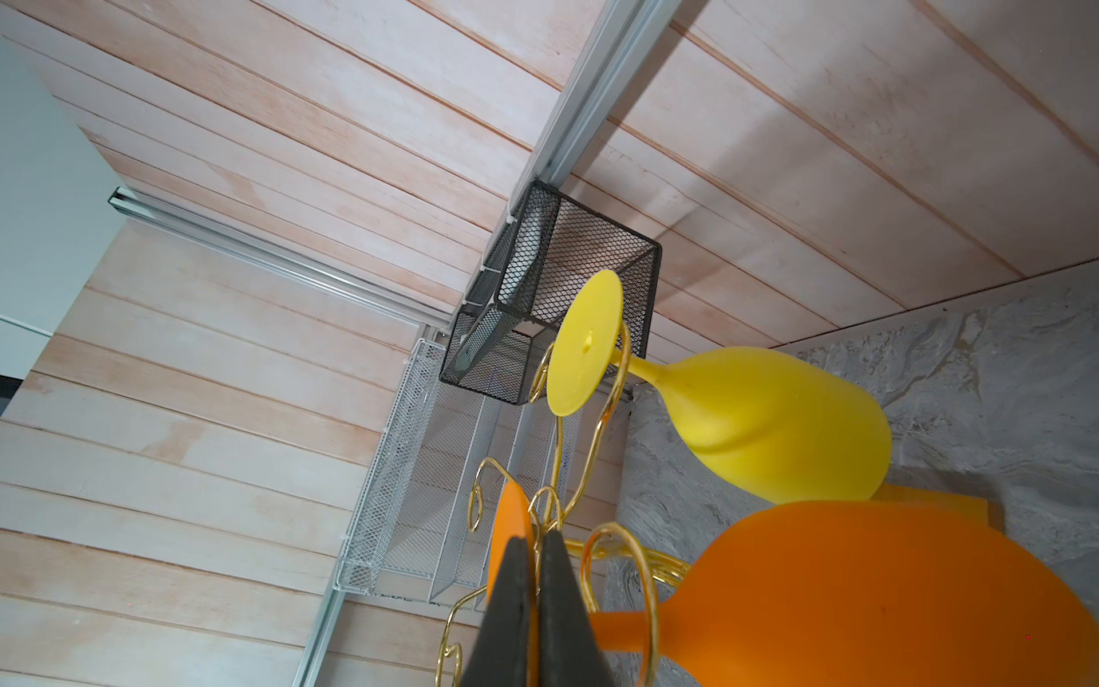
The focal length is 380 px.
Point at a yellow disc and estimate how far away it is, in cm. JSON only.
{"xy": [585, 337], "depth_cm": 19.9}
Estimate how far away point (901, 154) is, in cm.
26.5
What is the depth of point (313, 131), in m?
0.41
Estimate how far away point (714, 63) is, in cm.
25.1
